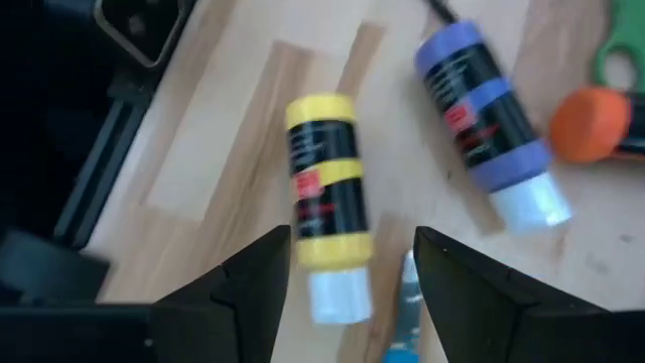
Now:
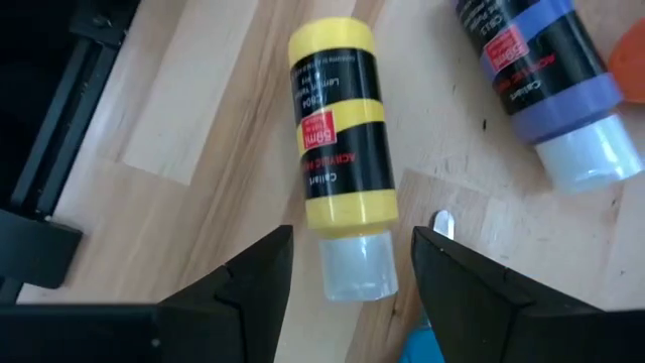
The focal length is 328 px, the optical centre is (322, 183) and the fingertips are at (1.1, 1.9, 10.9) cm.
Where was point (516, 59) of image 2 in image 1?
[467, 127]
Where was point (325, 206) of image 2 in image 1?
[312, 245]
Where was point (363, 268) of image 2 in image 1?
[343, 297]
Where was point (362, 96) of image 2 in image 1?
[343, 156]
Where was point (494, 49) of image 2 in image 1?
[451, 117]
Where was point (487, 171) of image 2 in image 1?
[451, 215]
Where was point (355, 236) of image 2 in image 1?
[337, 271]
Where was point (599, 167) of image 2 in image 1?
[539, 214]
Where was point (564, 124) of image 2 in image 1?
[508, 179]
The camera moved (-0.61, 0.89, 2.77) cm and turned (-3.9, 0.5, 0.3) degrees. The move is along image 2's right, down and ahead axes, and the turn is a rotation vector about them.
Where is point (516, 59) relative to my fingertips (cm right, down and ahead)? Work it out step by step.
Same point in image 1: (467, 127)
Lens distortion: small
Corrected for the turn = (467, 127) rotated by (3.9, -0.5, -0.3) degrees = (465, 103)
Parallax in x = 465 - 516 = -51 px
Pixels from centre = 465 - 322 = 143 px
Depth = (focal length × move right - pixels from centre × move ahead) / parallax = (328 × (-0.61) - 143 × 2.77) / (-51) = (-200.08 - 396.11) / (-51) = -596.19 / (-51) = 11.7 cm
Right of the camera = (x - centre x) × depth / focal length = (516 - 322) × 11.7 / 328 = 6.9 cm
Down from the camera = (y - centre y) × depth / focal length = (59 - 183) × 11.7 / 328 = -4.4 cm
From the fingertips = (right, down, depth) - fingertips = (6.9, -4.4, 11.7) - (1.1, 1.9, 10.9) = (5.8, -6.3, 0.8) cm
Between the fingers? no
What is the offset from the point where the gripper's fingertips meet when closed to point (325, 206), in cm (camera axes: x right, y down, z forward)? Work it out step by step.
Same point in image 1: (312, 245)
Lens distortion: small
Corrected for the turn = (312, 245) rotated by (3.9, -0.5, -0.3) degrees = (310, 222)
Parallax in y = 222 - 206 = 16 px
Pixels from centre = 222 - 183 = 39 px
Depth = (focal length × move down - pixels from centre × move ahead) / parallax = (328 × 0.89 - 39 × 2.77) / 16 = (291.92 - 108.03) / 16 = 183.89 / 16 = 11.5 cm
Right of the camera = (x - centre x) × depth / focal length = (325 - 322) × 11.5 / 328 = 0.1 cm
Down from the camera = (y - centre y) × depth / focal length = (206 - 183) × 11.5 / 328 = 0.8 cm
From the fingertips = (right, down, depth) - fingertips = (0.1, 0.8, 11.5) - (1.1, 1.9, 10.9) = (-1.0, -1.1, 0.6) cm
Between the fingers? maybe
